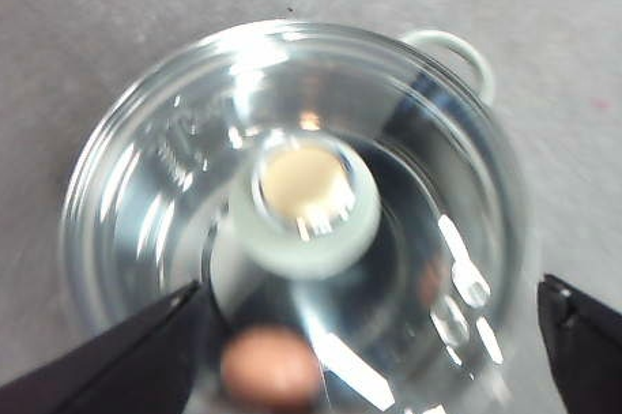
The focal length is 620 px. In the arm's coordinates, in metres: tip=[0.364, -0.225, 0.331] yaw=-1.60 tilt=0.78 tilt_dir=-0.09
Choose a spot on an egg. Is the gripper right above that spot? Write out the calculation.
Egg: at (267, 369)
Where the gripper would land: (345, 401)
Offset right in the image ≈ -0.044 m
Offset up in the image ≈ 0.010 m
Image right, in the arm's axes = (cos(yaw), sin(yaw)) = (cos(-1.60), sin(-1.60)) = (-0.029, -1.000)
Image up, in the arm's axes = (-sin(yaw), cos(yaw)) = (1.000, -0.029)
Move = offset right × image right + offset up × image up = -0.044 × (-0.029, -1.000) + 0.010 × (1.000, -0.029) = (0.011, 0.044) m
New position = tip + move = (0.364, -0.225) + (0.011, 0.044) = (0.375, -0.181) m
Length of the move = √(0.011² + 0.044²) = 0.045 m
Lined up (within 0.02 m)? 0.045 ≥ 0.02, so no
